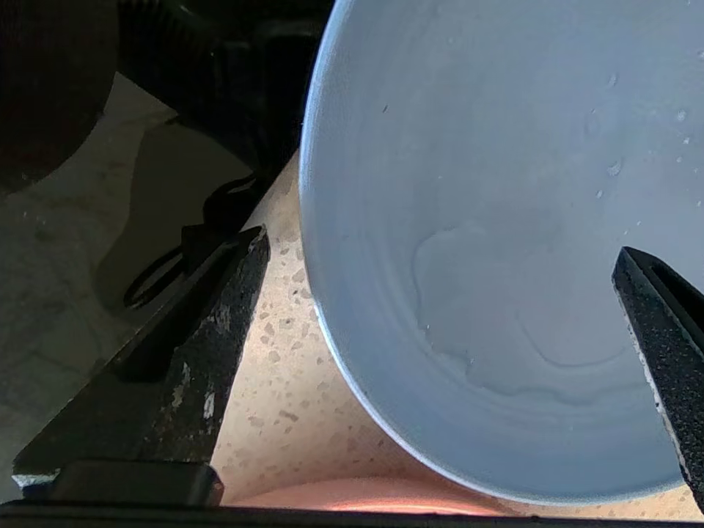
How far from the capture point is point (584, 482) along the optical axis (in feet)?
0.478

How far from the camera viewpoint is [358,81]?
0.112m

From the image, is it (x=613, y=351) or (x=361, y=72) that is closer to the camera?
(x=361, y=72)

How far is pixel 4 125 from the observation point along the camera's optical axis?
0.112m

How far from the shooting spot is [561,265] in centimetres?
14.7

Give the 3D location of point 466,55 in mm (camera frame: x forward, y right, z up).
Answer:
(123, 30, 55)

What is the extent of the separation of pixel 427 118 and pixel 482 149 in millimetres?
19

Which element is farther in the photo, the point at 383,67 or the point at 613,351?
the point at 613,351

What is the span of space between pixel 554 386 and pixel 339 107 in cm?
11.3

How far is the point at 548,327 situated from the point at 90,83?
5.59 inches

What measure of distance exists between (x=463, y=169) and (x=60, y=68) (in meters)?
0.099

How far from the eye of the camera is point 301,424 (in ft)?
0.486

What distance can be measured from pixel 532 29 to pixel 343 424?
12.7 cm

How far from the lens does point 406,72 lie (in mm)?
120

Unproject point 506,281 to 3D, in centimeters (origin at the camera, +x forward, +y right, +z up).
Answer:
(14.3, 4.8, -0.6)

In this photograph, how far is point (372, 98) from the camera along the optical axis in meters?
0.117

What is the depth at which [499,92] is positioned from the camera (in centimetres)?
12.8

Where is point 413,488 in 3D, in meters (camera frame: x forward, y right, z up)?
(0.159, 0.021, -0.077)

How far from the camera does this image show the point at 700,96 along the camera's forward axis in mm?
138

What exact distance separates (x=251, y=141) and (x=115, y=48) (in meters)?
0.035
